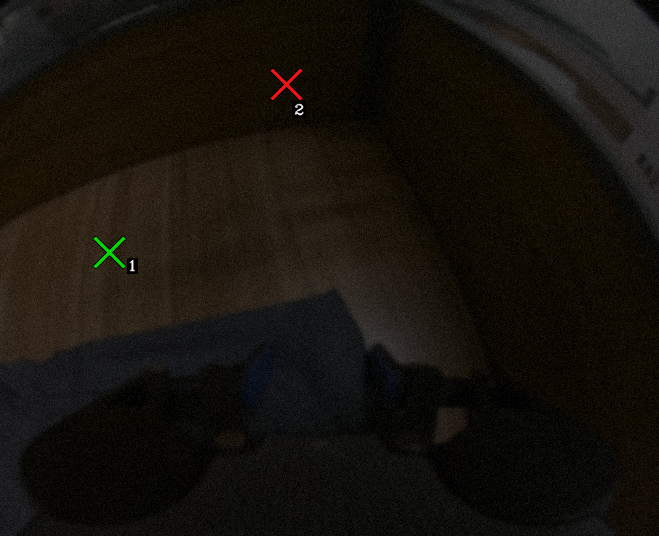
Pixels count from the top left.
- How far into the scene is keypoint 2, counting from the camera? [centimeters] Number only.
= 19.1
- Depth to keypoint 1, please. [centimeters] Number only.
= 18.2
